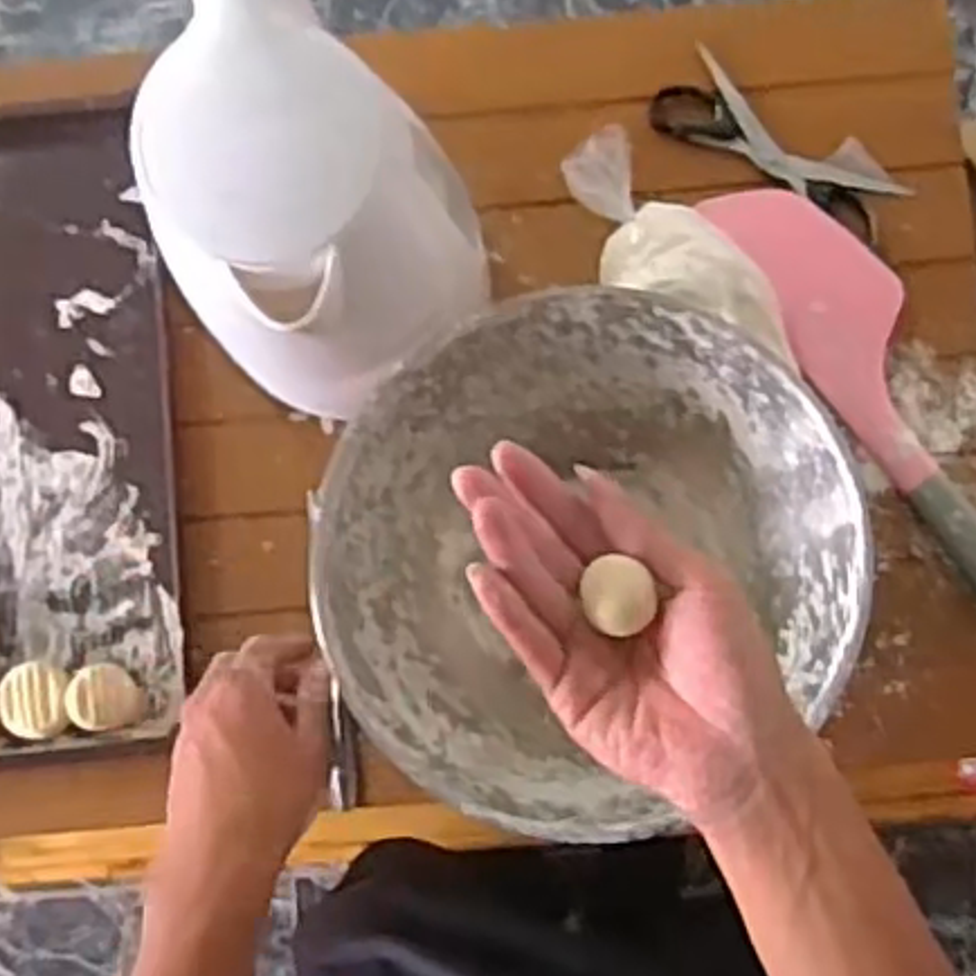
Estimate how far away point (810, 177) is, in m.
0.715
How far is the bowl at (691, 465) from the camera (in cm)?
65.1
